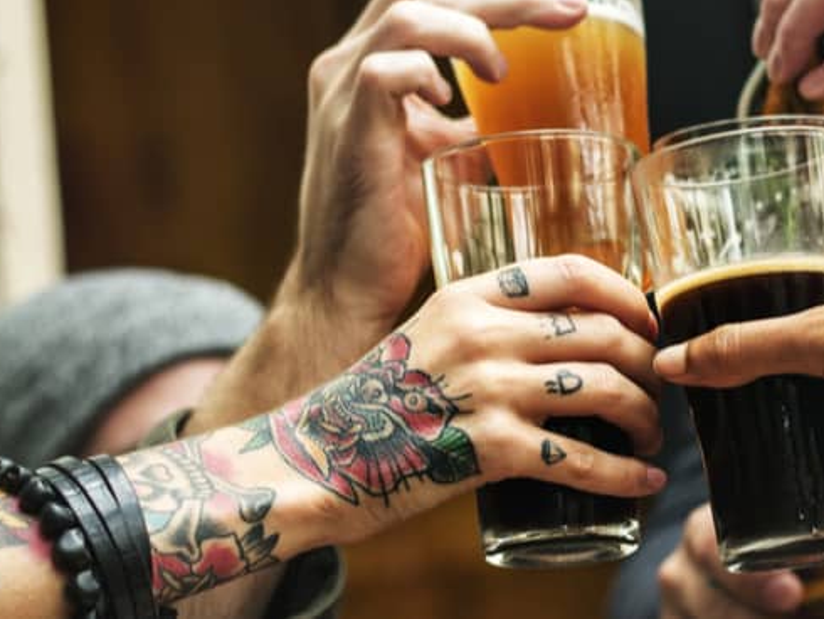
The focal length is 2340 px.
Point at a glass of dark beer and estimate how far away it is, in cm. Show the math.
Pixel: (755, 269)
Opposite edges: (735, 125), (799, 566)
Apparent span = sqrt((799 - 735)**2 + (566 - 125)**2) = 446 px
Physical span ~ 15.2 cm
Depth = focal length * physical span / apparent span = 2340 * 15.2 / 446 = 79.7 cm
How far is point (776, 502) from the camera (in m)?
0.790
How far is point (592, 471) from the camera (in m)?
0.797
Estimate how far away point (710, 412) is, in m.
0.808
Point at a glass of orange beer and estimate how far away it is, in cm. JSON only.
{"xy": [575, 52], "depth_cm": 91.9}
